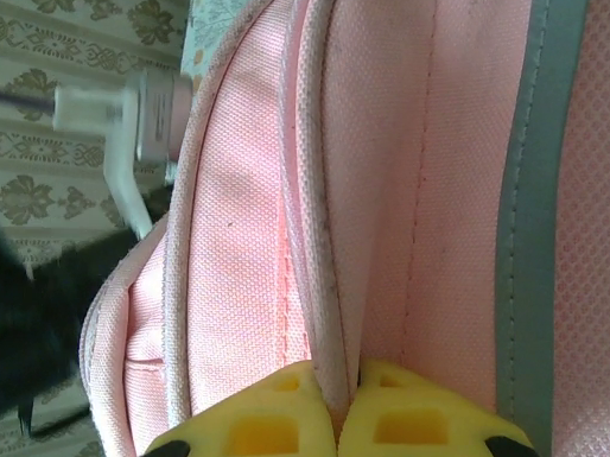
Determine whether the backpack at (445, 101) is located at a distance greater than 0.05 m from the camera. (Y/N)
Y.
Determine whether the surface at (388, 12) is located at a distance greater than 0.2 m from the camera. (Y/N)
N.
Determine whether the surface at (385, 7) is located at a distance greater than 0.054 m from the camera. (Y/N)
Y.
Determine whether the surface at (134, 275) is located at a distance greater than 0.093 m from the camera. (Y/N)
Y.
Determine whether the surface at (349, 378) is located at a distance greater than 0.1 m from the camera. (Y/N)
N.
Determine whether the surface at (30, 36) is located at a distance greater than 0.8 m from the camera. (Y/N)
N.
